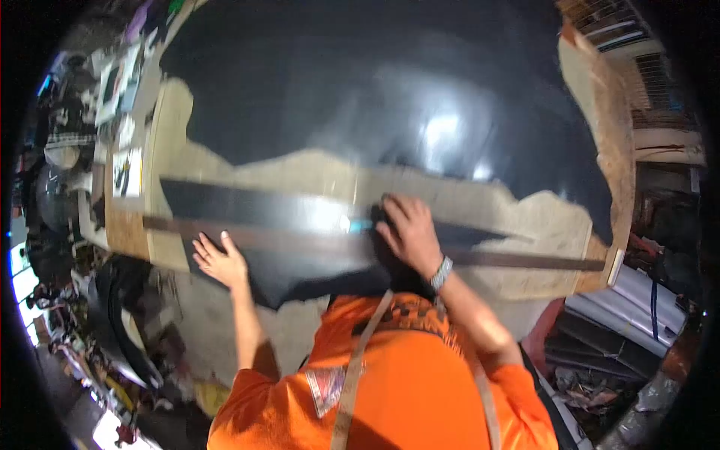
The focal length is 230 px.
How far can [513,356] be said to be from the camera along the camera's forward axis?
0.955 feet

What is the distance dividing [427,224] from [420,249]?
0.050 meters

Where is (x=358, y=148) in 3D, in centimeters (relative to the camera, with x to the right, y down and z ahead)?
(-0.9, -18.0, 46.6)

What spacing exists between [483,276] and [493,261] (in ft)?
0.162

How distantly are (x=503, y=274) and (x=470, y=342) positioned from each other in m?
0.318

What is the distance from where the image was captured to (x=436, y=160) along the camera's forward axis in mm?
469

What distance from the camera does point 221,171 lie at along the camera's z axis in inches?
18.30

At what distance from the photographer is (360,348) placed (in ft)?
0.817

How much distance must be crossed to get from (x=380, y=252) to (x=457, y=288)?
8.06 inches

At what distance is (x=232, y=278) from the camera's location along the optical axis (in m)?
0.462

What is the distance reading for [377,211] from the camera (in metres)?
0.500

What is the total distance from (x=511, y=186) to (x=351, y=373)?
549mm

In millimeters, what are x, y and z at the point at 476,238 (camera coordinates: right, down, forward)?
(285, 12, 529)

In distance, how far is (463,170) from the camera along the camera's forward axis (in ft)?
1.552

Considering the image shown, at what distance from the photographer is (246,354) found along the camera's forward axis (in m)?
0.375

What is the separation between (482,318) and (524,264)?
0.343 meters

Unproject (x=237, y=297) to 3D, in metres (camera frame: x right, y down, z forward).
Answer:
(-0.280, 0.144, 0.448)

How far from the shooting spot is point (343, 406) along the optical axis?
169mm
